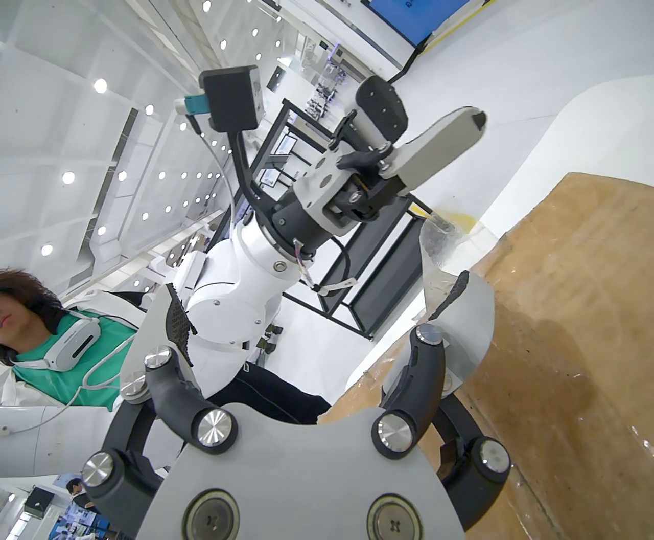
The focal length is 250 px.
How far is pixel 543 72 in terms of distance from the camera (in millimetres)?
1142

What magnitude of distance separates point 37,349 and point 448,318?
914 millimetres

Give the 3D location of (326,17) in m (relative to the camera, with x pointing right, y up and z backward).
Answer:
(0.281, 3.383, -3.112)

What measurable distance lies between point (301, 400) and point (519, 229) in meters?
0.91

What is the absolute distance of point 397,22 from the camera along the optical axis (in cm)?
295.8

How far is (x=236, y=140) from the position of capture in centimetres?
16.6

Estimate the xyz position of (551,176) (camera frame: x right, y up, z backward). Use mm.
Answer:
(299, 110, -272)

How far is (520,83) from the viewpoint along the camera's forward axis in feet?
4.16

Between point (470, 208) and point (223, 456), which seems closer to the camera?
point (223, 456)

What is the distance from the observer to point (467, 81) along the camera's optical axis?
1806 millimetres

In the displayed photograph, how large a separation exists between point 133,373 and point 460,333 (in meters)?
0.10

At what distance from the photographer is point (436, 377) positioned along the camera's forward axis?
64mm

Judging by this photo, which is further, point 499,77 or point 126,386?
point 499,77

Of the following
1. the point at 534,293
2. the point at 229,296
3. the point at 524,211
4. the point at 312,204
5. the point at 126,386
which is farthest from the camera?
the point at 524,211

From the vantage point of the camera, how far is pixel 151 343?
87 mm

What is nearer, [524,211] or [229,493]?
[229,493]

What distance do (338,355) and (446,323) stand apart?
1.77 m

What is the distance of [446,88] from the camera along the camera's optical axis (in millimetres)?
2095

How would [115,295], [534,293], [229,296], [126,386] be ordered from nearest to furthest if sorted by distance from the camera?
1. [126,386]
2. [534,293]
3. [229,296]
4. [115,295]

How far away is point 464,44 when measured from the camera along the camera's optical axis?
7.050 ft

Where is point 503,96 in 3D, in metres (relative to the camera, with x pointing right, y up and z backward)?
(1.205, 1.037, -1.360)

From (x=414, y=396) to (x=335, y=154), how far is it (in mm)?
176

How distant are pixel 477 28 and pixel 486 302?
11.151 ft
